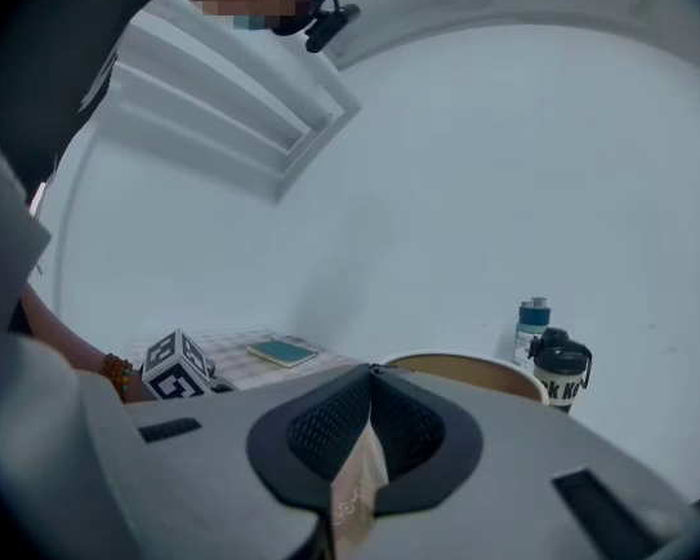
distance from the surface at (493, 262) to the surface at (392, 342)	390 mm
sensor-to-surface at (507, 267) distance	426 mm
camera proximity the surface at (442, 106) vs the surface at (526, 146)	the surface at (526, 146)
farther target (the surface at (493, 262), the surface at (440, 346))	the surface at (440, 346)
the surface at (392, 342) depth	607 mm
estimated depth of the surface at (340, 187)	772 mm
